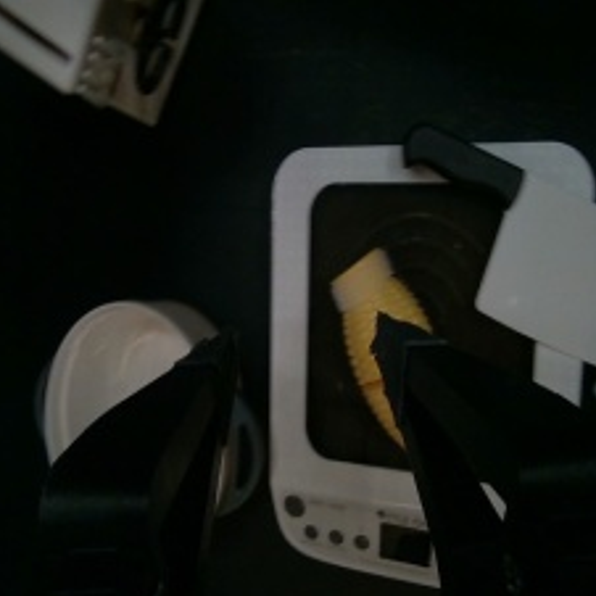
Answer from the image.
How much more depth does the spot at pixel (330, 573) have than the spot at pixel (378, 207)? A rough figure will do. Spell it out. Answer: Four centimetres.
How far are the spot at pixel (457, 14) and the spot at pixel (415, 30) from each other? A rough figure will do. Spell it out. Answer: Two centimetres.
Where along the depth axis is the spot at pixel (415, 30), counting from the camera? A rough figure will do. Spell it out. Answer: Twenty-two centimetres.
Measure the spot at pixel (341, 373) to the spot at pixel (383, 539), straight line. A rough figure will do. Spell it out. Answer: Seven centimetres.
Please give distance of the spot at pixel (330, 573) from the spot at pixel (378, 207). A rough figure will do. Spell it out. Answer: Seventeen centimetres.
Could you estimate how far the spot at pixel (457, 14) is from the camera? A rough figure will do. Spell it out. Answer: Twenty-one centimetres.
What depth does the camera see the spot at pixel (383, 539) at? A rough figure will do. Spell it out. Answer: Twenty-three centimetres.
From the camera, how far is the spot at pixel (341, 373)? A rough figure will do. Spell it out. Answer: Twenty-two centimetres.
